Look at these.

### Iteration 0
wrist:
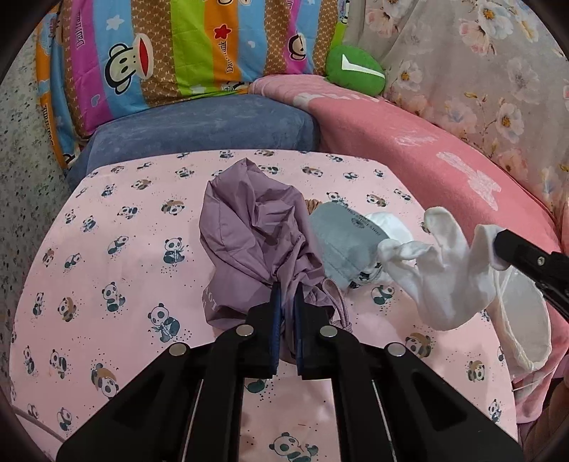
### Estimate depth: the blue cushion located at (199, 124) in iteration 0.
49.4 centimetres


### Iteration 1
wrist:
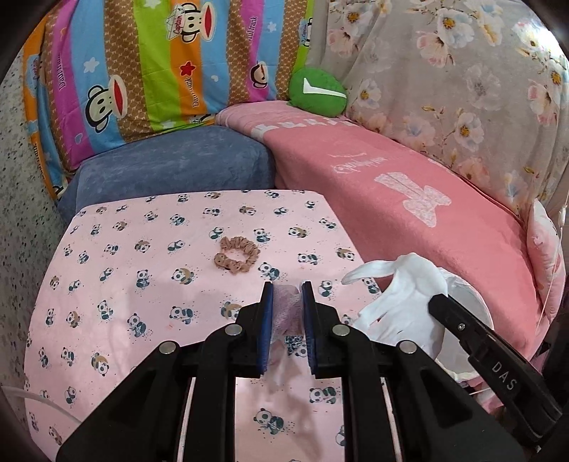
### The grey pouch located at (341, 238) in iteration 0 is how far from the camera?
18.5 centimetres

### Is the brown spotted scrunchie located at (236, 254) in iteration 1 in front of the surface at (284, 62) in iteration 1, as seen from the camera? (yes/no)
yes

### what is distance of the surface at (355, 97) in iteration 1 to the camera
102.9 centimetres

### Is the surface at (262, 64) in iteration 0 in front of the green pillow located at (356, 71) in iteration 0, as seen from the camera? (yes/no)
yes

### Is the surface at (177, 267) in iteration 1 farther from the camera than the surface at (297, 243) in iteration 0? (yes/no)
yes

